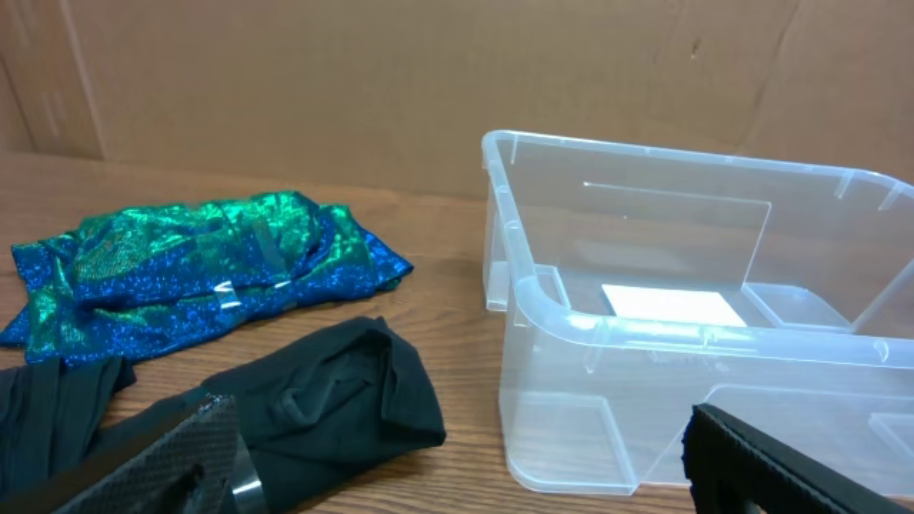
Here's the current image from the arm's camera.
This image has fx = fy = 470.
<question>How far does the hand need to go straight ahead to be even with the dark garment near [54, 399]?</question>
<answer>12.3 centimeters forward.</answer>
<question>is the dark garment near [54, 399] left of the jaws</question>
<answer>yes</answer>
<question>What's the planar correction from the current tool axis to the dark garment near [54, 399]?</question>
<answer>22.4 centimeters left, then 10.9 centimeters down.</answer>
